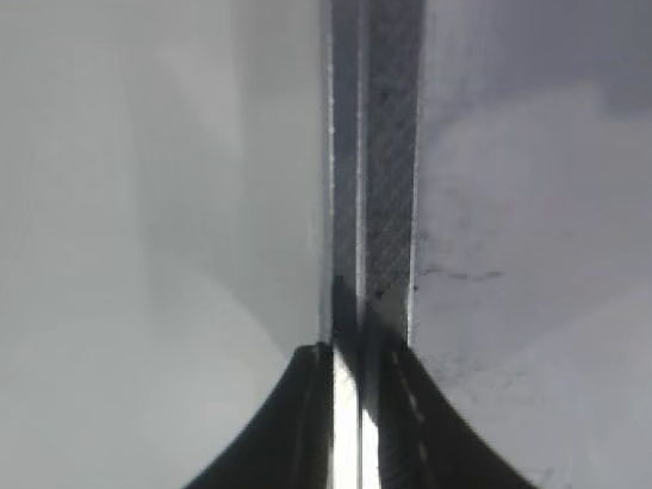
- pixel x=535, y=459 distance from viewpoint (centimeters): 12.9
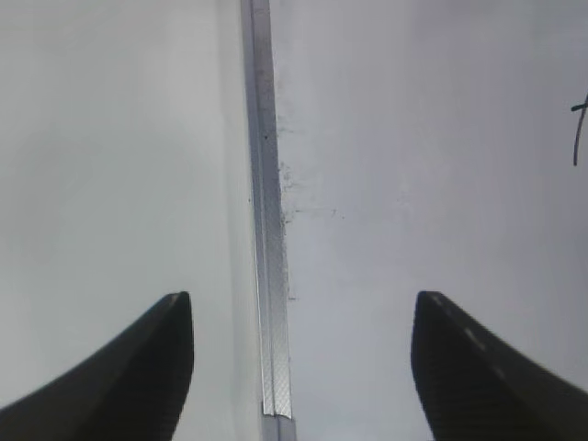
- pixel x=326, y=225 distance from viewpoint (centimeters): 27.3
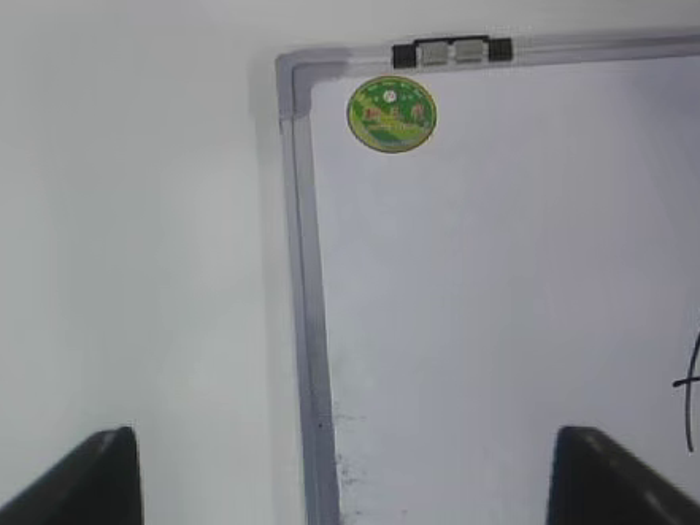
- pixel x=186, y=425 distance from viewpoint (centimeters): 40.5
